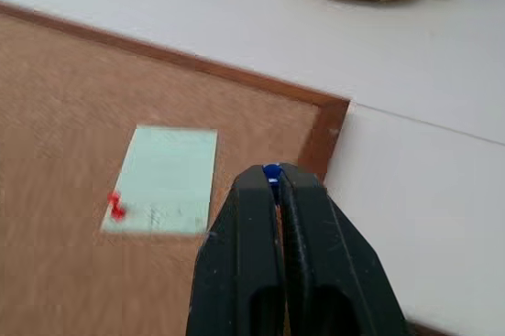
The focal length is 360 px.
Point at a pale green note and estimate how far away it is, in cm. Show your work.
Location: (164, 180)
Edges: (118, 177), (210, 185)
Span in pixels = √((210 - 118)² + (185 - 177)²) = 92 px
True span ≈ 4.9 cm
Depth = focal length · true span / span in pixels = 360 · 4.9 / 92 = 19.2 cm
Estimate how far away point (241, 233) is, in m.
0.066
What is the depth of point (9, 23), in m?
0.312
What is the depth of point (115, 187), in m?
0.187
